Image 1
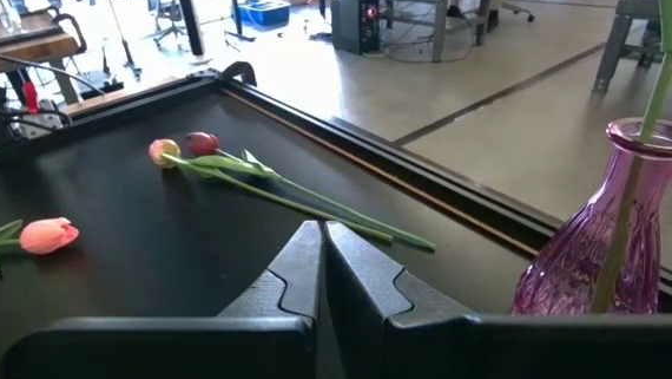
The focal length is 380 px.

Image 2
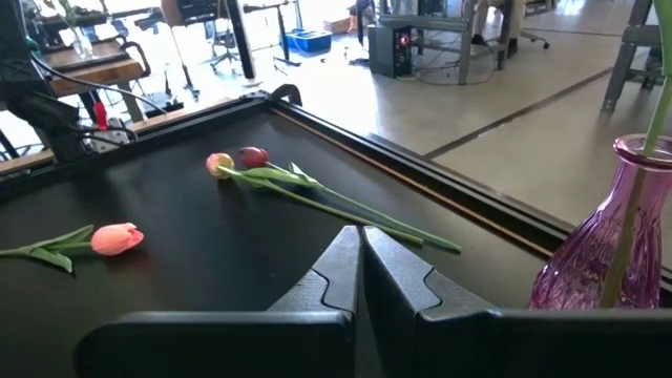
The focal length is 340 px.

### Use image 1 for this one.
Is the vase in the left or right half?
right

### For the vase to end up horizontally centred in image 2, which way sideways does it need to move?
left

